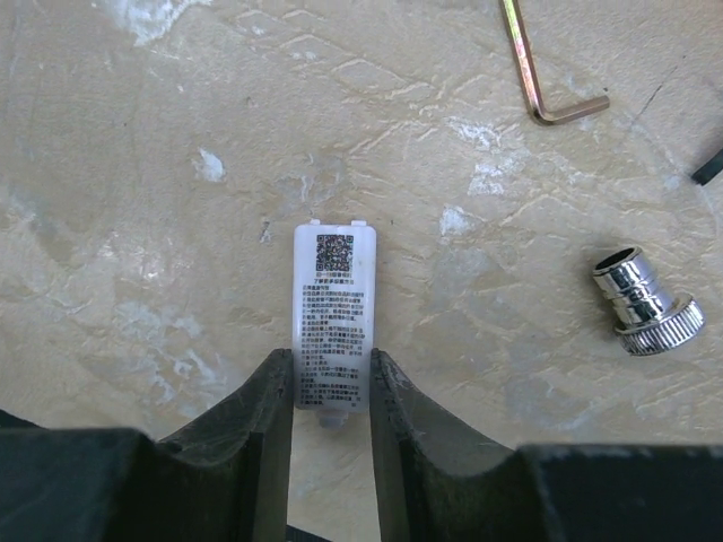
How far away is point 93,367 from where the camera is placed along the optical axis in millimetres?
161

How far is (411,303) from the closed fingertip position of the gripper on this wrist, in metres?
0.033

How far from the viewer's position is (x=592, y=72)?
14.7 centimetres

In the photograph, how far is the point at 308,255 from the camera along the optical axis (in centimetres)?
14.2

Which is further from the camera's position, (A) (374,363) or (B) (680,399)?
(B) (680,399)

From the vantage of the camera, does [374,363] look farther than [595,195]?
No

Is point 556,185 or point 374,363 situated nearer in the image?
point 374,363

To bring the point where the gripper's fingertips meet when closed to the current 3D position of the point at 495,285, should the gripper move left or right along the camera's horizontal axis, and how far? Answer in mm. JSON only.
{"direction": "right", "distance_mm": 51}

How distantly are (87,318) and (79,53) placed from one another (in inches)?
3.24

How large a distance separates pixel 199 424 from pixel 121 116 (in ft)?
0.344

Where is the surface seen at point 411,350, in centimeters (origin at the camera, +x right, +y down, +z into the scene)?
(1.6, 2.6, 16.3)

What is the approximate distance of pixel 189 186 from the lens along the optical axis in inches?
5.91

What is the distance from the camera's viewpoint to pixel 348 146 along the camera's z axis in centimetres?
14.9

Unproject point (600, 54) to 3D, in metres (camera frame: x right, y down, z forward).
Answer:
(0.070, -0.063, 0.146)

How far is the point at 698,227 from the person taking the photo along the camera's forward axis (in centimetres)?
15.7

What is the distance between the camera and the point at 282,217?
0.153 m

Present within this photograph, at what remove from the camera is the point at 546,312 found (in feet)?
0.530

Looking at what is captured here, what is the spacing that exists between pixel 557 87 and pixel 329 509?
0.159 metres

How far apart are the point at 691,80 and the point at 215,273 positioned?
0.509 ft

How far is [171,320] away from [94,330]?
26 mm

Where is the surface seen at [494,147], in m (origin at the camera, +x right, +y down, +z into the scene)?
(0.040, -0.037, 0.150)

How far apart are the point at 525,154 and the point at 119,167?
0.125 metres

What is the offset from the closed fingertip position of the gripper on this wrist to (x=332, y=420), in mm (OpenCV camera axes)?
(-1, 19, 8)

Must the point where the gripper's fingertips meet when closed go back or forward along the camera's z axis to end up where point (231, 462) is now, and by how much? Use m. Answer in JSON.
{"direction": "back", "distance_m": 0.087}

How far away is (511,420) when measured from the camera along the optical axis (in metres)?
0.169
